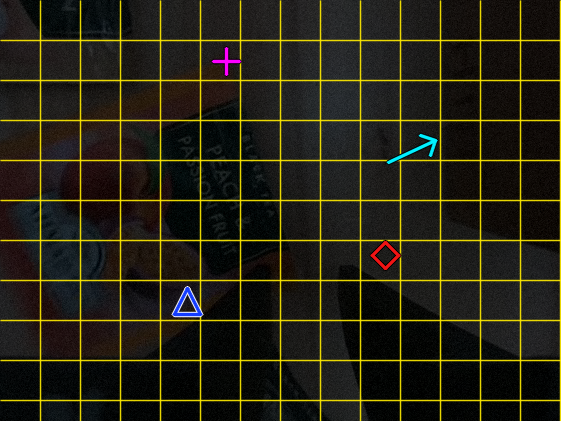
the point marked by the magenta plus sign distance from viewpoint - 0.103 m
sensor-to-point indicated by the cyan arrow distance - 0.112 m
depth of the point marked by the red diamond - 0.115 m
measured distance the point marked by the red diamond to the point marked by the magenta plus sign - 0.072 m
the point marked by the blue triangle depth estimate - 0.108 m
